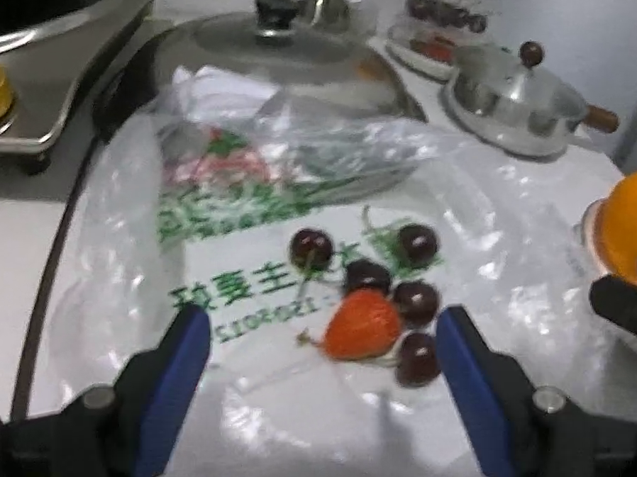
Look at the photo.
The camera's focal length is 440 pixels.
**Question:** Width across the strawberry at (363, 329), please. I need it in cm.
**Answer:** 3.2

